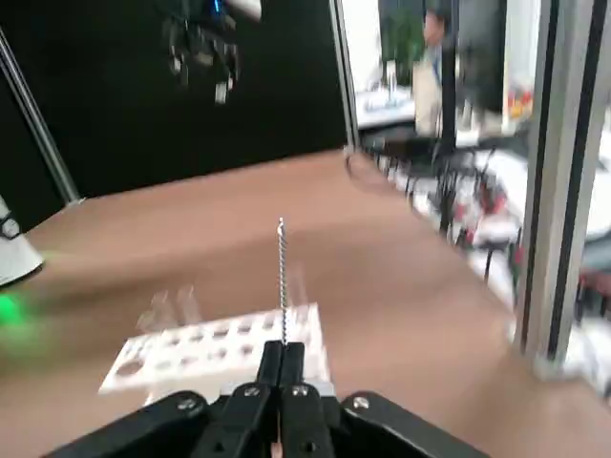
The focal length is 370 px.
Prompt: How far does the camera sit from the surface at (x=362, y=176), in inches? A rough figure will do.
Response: 43 inches

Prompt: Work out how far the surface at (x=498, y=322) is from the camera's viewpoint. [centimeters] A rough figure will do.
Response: 46 centimeters

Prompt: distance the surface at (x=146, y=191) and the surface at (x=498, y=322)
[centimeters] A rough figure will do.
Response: 130 centimeters

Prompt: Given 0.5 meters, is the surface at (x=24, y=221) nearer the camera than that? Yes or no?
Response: no

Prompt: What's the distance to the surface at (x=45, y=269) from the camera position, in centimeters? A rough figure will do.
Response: 89 centimeters

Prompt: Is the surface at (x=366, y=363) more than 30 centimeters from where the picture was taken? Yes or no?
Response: yes

